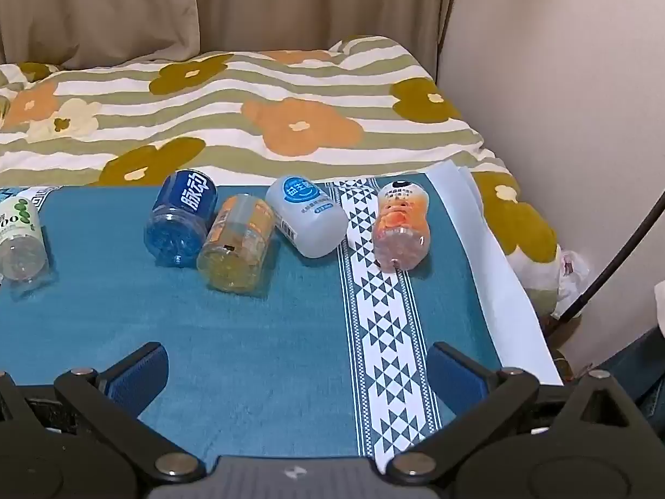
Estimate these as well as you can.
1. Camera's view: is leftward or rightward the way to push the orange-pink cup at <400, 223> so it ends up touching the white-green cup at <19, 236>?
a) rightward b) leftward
b)
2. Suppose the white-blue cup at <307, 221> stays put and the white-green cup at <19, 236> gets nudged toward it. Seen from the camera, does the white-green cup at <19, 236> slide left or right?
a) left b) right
b)
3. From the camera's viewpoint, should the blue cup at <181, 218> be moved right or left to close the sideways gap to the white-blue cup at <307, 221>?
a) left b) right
b)
